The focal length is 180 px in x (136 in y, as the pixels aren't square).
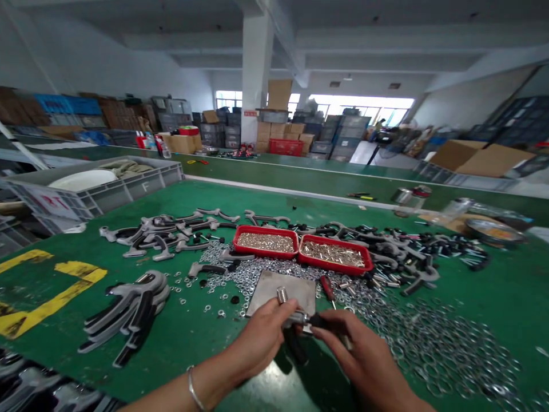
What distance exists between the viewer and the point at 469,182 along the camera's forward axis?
4.907 feet

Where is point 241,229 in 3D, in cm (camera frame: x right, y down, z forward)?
(-11.4, 10.6, 59.0)

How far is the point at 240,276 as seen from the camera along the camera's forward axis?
1.545ft

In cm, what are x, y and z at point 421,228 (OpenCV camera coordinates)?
(65.3, 13.7, 85.7)

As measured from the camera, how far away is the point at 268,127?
389.1 centimetres

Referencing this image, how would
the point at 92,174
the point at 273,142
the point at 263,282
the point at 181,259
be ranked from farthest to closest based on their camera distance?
the point at 273,142 → the point at 92,174 → the point at 181,259 → the point at 263,282

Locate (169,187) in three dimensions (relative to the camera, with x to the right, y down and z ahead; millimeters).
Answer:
(-603, -140, 976)

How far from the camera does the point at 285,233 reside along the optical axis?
61.8 centimetres

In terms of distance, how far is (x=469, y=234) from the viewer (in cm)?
84.0

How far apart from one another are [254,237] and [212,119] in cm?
465.2

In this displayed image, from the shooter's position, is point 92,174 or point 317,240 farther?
point 92,174

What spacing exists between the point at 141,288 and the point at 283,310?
29.5 cm

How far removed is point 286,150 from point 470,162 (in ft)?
8.623

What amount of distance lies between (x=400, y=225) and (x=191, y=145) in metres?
1.932

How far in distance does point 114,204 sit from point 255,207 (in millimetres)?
623

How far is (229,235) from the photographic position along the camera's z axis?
0.631m

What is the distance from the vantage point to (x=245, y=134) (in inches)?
179.02

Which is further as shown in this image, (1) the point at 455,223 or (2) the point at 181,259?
(1) the point at 455,223

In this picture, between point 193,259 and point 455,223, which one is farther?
point 455,223

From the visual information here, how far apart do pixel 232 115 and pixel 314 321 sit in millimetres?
8255

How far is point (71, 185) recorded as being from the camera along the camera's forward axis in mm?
752

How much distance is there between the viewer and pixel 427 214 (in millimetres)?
974

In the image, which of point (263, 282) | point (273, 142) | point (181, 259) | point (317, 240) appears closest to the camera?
point (263, 282)
